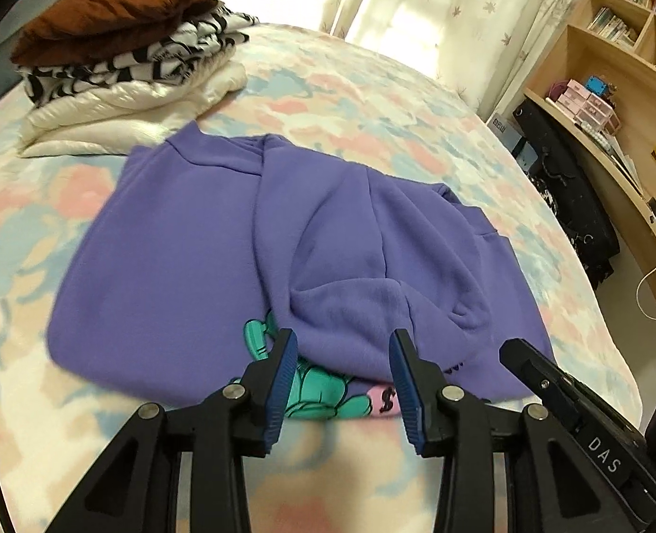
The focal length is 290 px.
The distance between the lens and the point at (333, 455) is 18 cm.
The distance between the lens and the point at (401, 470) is 19 cm.
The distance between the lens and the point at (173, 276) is 22 cm.
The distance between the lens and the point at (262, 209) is 25 cm.
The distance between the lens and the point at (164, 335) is 19 cm.
